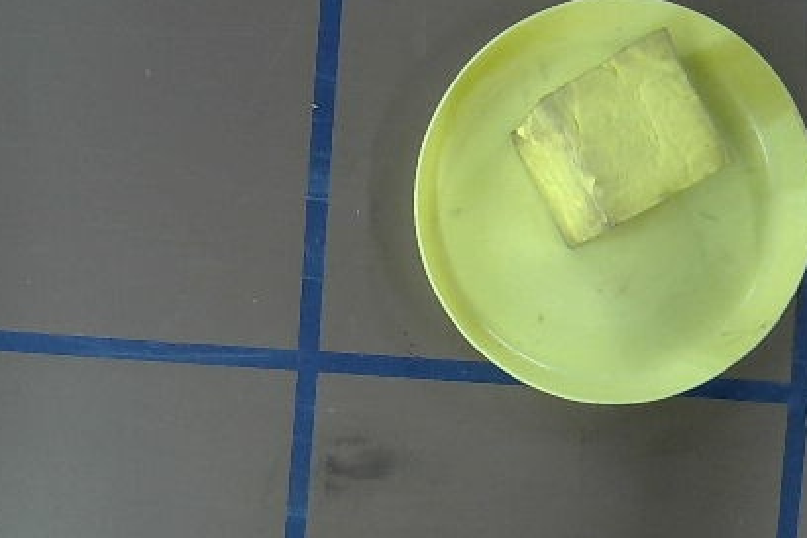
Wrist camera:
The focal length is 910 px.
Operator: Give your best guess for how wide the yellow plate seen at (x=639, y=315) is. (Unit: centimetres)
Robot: 18.2cm
